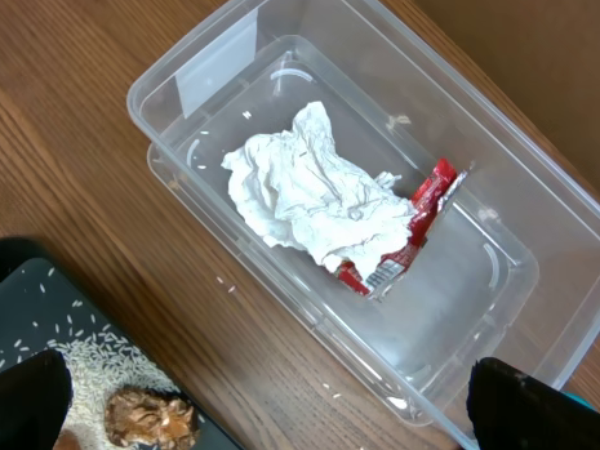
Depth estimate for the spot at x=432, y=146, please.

Maybe 36.6 cm.

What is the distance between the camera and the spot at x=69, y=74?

Estimated at 35.1 cm.

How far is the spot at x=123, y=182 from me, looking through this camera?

34.1 cm from the camera.

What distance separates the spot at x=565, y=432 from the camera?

Around 6.9 cm.

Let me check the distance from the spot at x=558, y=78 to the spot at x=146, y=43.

About 37.6 cm, straight-line.

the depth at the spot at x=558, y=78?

About 39.6 cm from the camera.

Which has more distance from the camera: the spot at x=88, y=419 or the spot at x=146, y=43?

My answer is the spot at x=146, y=43.

